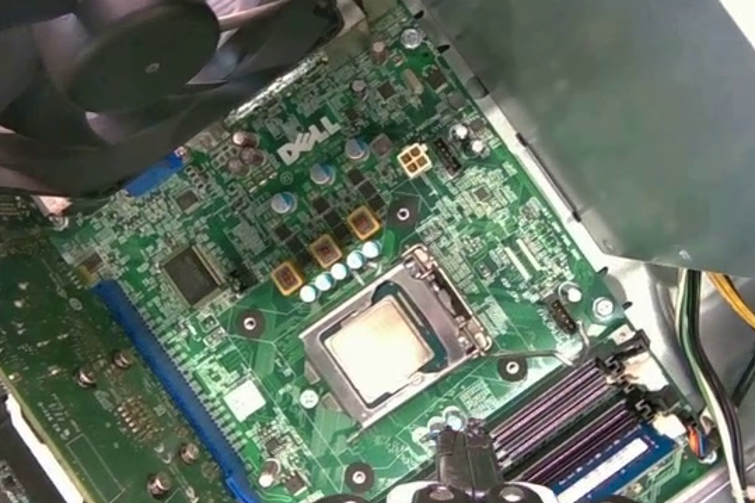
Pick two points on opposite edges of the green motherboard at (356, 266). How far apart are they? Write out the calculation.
Real size ≈ 18.3 cm
Edge pixels: (29, 417), (534, 184)
Size in the image = √((534 - 29)² + (417 - 184)²) = 556 px
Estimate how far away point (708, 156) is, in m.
0.113
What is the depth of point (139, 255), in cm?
22.1
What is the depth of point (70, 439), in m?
0.155
